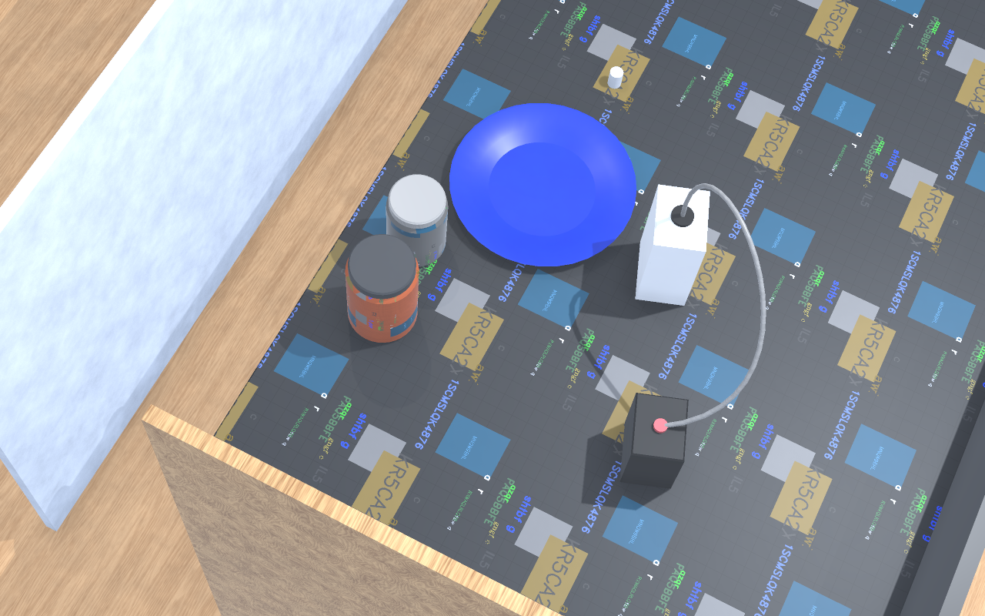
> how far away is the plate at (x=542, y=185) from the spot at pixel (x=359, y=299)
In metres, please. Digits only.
0.35
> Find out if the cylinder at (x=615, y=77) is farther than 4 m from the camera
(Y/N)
N.
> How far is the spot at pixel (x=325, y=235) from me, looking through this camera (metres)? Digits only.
2.78
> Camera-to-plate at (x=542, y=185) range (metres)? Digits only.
2.08
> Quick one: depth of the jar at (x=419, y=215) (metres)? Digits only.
1.92
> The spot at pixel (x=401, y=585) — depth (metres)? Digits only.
1.73
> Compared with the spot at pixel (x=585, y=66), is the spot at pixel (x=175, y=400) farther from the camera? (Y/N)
Y.
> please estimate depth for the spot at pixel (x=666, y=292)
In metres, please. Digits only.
1.99
